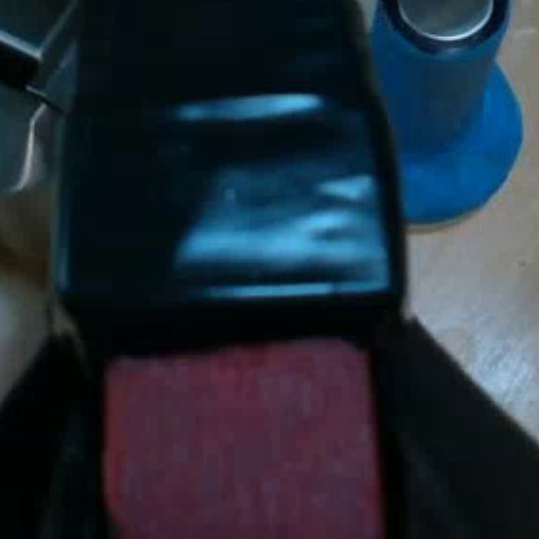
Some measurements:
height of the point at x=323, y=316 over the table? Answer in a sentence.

The point at x=323, y=316 is 18.7 cm above the table.

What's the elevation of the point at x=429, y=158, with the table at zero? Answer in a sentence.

The point at x=429, y=158 is 1.9 cm above the table.

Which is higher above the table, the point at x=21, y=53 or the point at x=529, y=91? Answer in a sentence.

Of the point at x=21, y=53 and the point at x=529, y=91, the point at x=21, y=53 is higher.

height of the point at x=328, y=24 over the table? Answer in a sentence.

The point at x=328, y=24 is 18.6 cm above the table.

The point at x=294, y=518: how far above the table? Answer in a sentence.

The point at x=294, y=518 is 18.6 cm above the table.

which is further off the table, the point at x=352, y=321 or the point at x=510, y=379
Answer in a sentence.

The one that's higher is the point at x=352, y=321.

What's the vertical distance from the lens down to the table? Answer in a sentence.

The lens's height over the table is 27.0 cm.

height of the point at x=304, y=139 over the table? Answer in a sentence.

The point at x=304, y=139 is 18.8 cm above the table.

